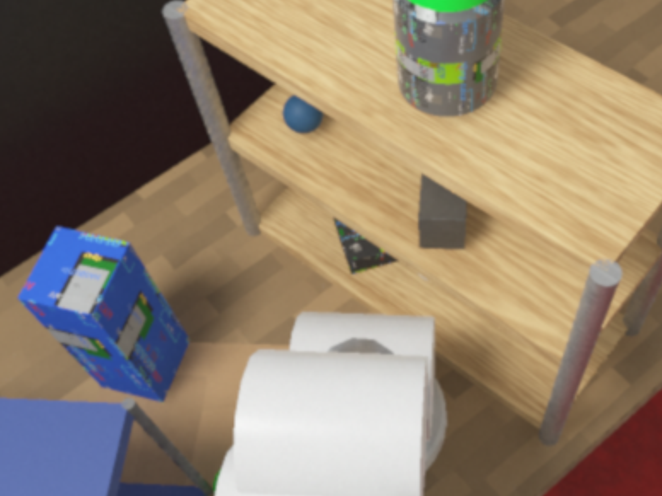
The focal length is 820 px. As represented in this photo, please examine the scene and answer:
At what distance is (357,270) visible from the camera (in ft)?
2.905

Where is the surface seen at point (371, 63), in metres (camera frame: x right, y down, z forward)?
(0.032, -0.139, 0.634)

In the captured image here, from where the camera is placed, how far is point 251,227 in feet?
3.071

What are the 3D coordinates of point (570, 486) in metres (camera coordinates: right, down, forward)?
(0.500, 0.498, 1.651)

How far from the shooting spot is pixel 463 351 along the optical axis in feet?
2.713

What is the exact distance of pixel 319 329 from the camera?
0.685 meters

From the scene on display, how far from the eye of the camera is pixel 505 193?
557 millimetres

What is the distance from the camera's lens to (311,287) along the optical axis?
2.974ft

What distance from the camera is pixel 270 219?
0.943 m

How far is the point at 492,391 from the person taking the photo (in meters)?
0.804

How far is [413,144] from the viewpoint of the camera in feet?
1.932

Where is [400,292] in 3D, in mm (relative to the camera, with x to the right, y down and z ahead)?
(75, 48, 873)
